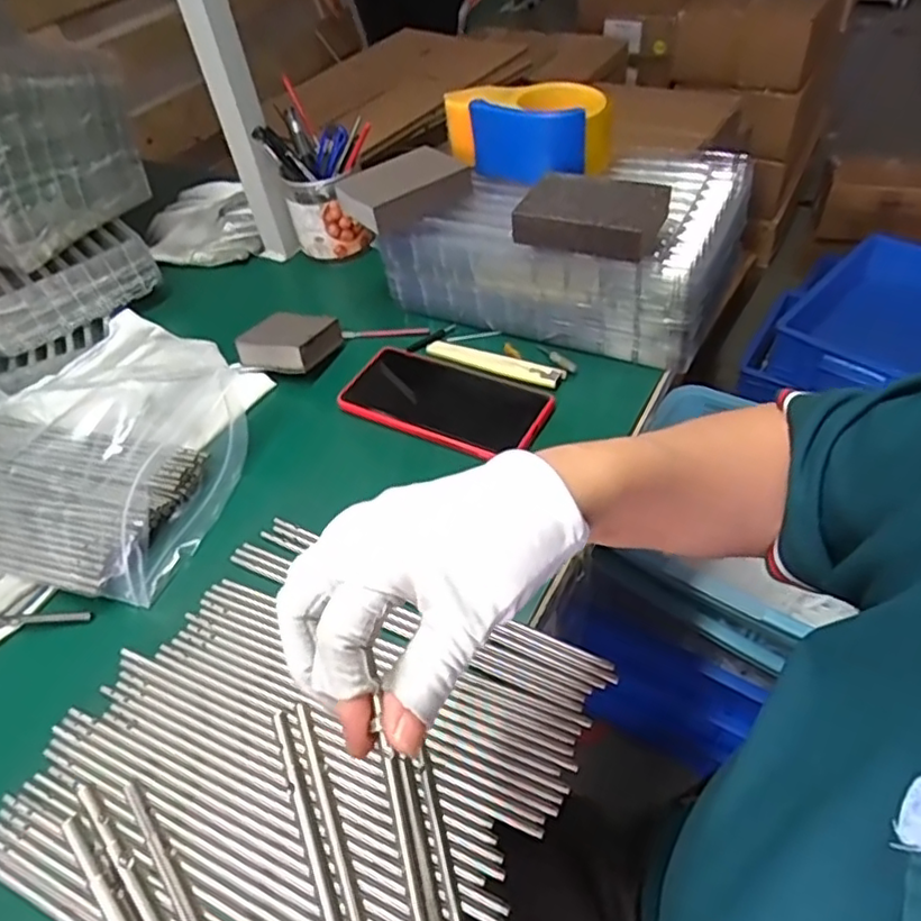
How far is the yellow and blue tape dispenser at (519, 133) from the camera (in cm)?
60.6
